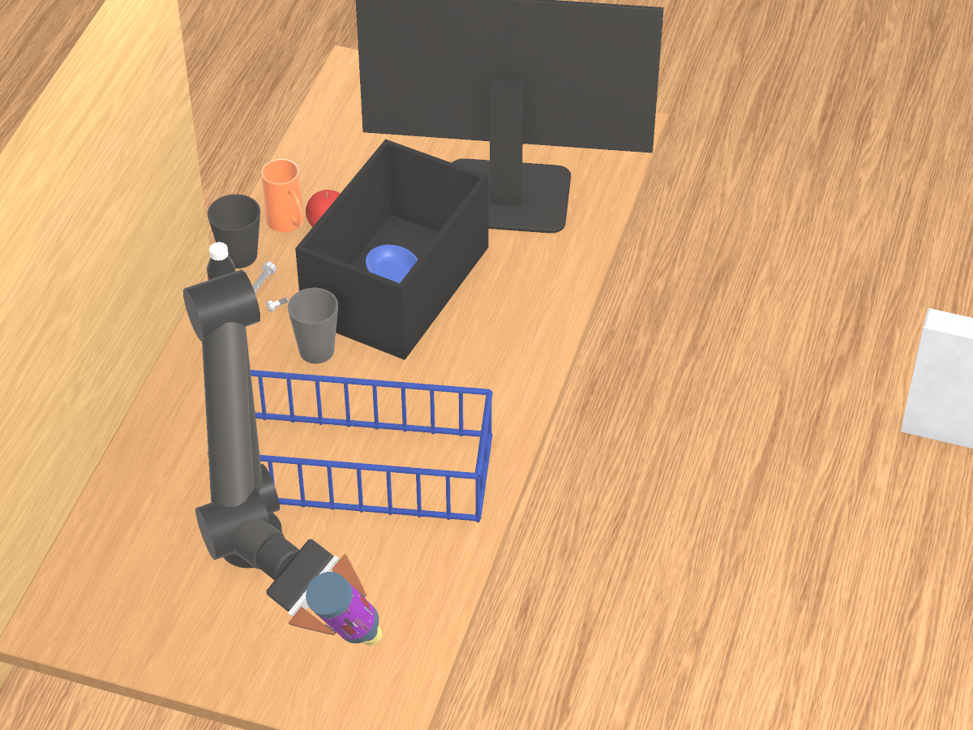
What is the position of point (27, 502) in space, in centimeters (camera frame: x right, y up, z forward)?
(-85.9, -25.8, 412.0)

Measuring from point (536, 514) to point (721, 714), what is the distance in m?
0.590

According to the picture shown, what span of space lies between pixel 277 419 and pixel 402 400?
0.218 m

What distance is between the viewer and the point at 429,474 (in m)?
3.355

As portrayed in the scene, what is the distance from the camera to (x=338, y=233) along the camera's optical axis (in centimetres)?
371.2

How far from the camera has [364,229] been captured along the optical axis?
3807 millimetres

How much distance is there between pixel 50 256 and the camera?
3963 millimetres

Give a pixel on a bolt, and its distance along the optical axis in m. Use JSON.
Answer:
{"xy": [266, 272], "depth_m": 3.777}

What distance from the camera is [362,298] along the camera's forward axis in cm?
360.1

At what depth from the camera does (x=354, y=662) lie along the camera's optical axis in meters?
3.256

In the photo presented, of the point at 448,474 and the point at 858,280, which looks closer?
the point at 448,474

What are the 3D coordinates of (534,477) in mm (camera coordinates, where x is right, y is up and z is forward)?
(100, -232, 4546)

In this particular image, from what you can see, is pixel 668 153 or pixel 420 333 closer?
pixel 420 333

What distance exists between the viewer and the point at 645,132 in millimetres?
3772

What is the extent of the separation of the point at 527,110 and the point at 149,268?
1046 mm

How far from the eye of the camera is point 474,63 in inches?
145.58

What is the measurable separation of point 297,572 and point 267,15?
9.491 feet
